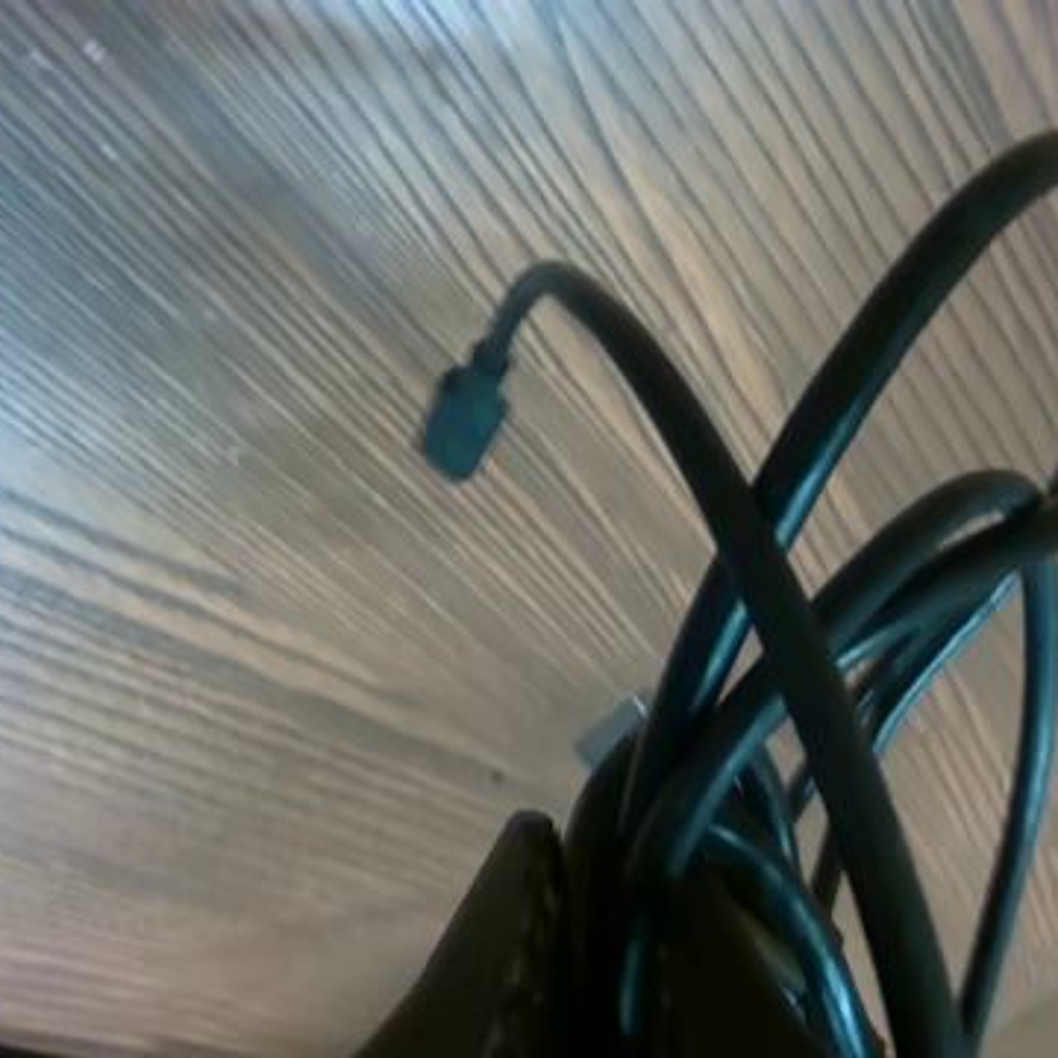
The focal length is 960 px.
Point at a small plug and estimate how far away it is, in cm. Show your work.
Pixel: (468, 407)
Edges: (438, 469), (486, 372)
Size in the image = √((486 − 438)² + (469 − 372)²) = 108 px
Actual size ≈ 3.3 cm
Depth = focal length × actual size / size in the image = 960 × 3.3 / 108 = 29.3 cm
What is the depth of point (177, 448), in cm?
24.6
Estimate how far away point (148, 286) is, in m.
0.22
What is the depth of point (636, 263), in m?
0.27
